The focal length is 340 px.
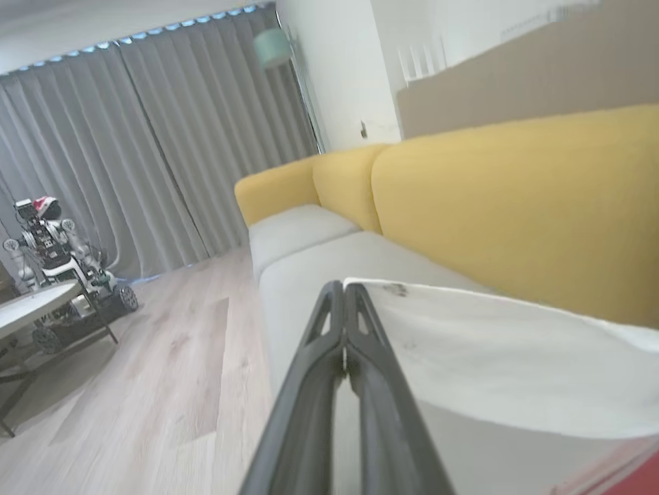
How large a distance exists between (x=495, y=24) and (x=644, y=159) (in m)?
1.114

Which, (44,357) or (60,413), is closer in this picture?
(60,413)

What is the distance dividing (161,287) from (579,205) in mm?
3159

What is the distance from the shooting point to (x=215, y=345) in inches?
68.14

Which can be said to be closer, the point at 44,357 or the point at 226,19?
the point at 44,357

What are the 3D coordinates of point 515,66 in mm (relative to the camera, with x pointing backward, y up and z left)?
(-870, 492, -504)

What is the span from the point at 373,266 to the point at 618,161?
706mm

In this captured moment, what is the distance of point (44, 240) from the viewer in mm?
2160

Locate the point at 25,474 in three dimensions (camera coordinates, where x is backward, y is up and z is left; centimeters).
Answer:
(-123.7, -85.5, 114.6)

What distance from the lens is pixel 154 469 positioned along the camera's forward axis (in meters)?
1.085

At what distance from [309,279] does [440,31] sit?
136.9 centimetres

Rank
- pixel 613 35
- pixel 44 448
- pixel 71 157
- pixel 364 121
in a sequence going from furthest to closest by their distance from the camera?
pixel 71 157 > pixel 364 121 > pixel 44 448 > pixel 613 35

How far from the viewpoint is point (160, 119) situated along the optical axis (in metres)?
3.085

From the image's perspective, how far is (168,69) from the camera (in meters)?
2.989

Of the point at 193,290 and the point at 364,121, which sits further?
the point at 193,290

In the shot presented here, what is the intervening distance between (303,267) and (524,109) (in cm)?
86.9

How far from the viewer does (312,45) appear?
2549 mm

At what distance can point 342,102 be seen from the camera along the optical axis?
7.812 feet

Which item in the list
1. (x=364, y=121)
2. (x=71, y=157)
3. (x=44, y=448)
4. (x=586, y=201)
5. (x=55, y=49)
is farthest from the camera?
(x=71, y=157)

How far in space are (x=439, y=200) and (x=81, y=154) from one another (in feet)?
10.869

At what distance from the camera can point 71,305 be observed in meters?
2.318

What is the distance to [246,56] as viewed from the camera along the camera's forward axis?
311.5 centimetres

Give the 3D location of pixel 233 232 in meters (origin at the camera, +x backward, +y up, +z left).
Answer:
(-3.528, 0.155, 1.004)
